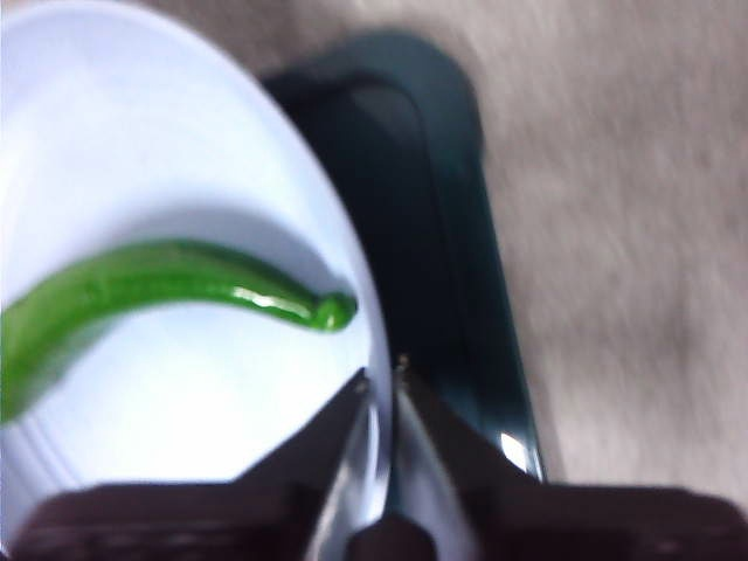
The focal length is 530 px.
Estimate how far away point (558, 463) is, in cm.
12.5
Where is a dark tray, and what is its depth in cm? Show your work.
Location: (386, 110)
Edge pixels: (348, 43), (538, 453)
Apparent size = √((538 - 348)² + (453 - 43)²) = 452 px
Actual size ≈ 10.9 cm
Depth = focal length · actual size / apparent size = 530 · 10.9 / 452 = 12.8 cm
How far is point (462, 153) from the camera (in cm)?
12.2
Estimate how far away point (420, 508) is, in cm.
10.1
